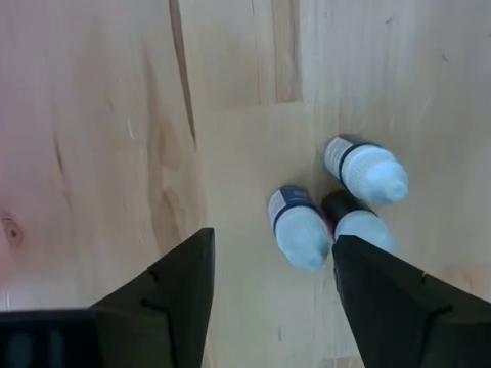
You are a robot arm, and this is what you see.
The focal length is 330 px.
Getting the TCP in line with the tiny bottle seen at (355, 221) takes 2.6 cm right and 0.6 cm up.
